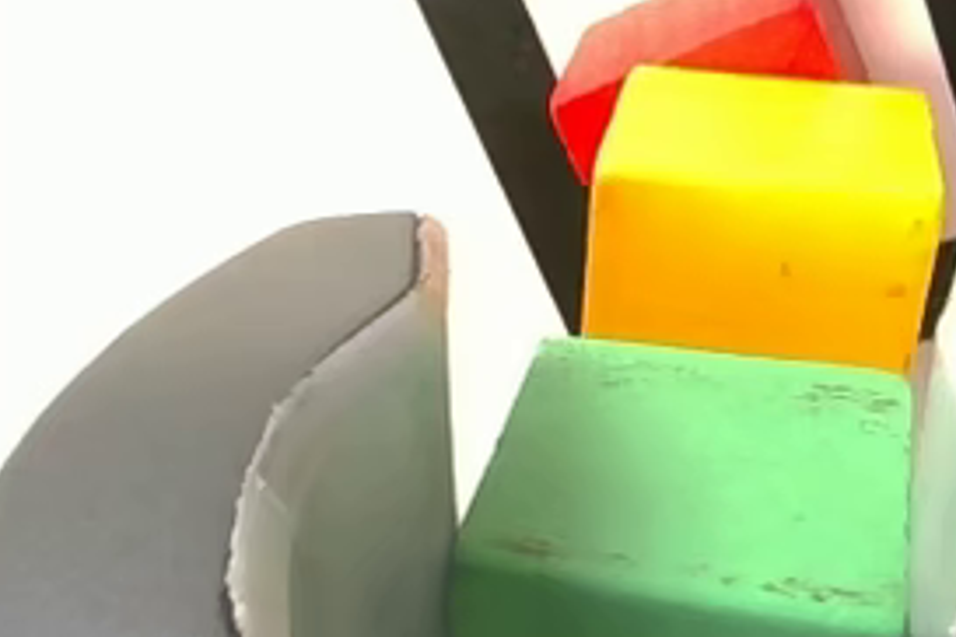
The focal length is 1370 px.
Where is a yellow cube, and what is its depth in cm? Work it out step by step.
Position in the image: (761, 215)
Edge pixels: (592, 196), (936, 234)
Size in pixels = sqrt((936 - 592)**2 + (234 - 196)**2) = 346 px
Real size ~ 4.0 cm
Depth = focal length * real size / size in pixels = 1370 * 4.0 / 346 = 15.8 cm
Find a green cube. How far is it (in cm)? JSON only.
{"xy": [677, 582], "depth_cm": 10.8}
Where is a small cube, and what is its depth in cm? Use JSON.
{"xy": [761, 12], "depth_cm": 19.8}
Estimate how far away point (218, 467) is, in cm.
8.6
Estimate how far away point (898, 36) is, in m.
0.224
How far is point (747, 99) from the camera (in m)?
0.178
